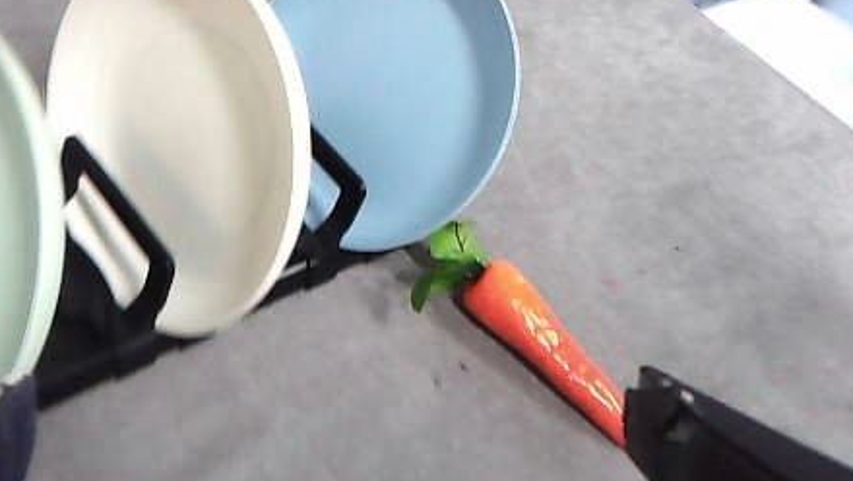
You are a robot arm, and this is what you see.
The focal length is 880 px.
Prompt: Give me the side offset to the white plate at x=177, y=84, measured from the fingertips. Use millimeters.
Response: Left: 85mm

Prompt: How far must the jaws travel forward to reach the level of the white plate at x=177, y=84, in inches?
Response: ~14.0in

